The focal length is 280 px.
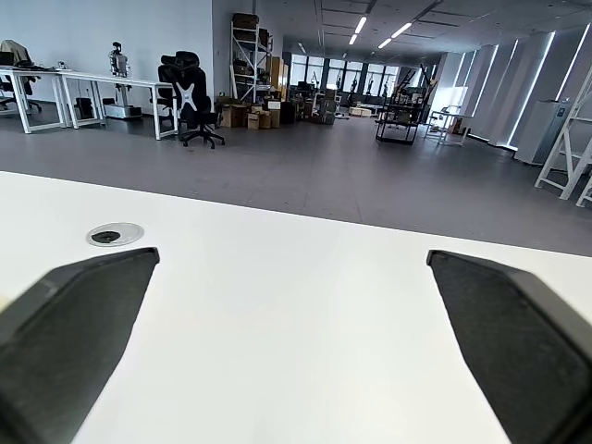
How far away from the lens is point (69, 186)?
1.578 ft

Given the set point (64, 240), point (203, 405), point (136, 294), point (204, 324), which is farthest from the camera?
point (64, 240)

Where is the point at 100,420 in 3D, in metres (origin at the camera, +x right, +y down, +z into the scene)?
(-0.126, 0.118, 0.180)

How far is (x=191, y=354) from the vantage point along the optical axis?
23.0cm

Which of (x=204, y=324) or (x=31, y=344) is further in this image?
(x=204, y=324)

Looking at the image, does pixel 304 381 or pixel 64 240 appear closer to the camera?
pixel 304 381

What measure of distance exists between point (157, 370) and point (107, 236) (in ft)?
0.757

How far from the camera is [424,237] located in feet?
1.528

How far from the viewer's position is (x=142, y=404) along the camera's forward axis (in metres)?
0.192

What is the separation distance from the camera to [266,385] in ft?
0.709

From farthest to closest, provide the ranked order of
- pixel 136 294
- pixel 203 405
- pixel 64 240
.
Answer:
1. pixel 64 240
2. pixel 203 405
3. pixel 136 294

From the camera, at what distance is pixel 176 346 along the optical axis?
0.774ft

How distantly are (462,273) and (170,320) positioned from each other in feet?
0.821

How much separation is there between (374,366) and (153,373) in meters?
0.177

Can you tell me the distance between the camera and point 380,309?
30.3 centimetres

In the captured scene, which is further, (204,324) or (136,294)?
(204,324)

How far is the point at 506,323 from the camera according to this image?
0.206ft

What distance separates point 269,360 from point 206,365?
5.0 cm

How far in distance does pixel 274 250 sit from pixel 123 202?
27.0 centimetres

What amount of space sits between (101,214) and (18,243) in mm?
103

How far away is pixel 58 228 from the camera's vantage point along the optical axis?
37.0 cm

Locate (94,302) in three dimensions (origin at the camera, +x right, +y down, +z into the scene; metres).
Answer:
(-0.047, 0.015, 0.066)

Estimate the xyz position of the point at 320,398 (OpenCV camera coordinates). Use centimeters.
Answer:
(1.9, 12.1, 21.3)
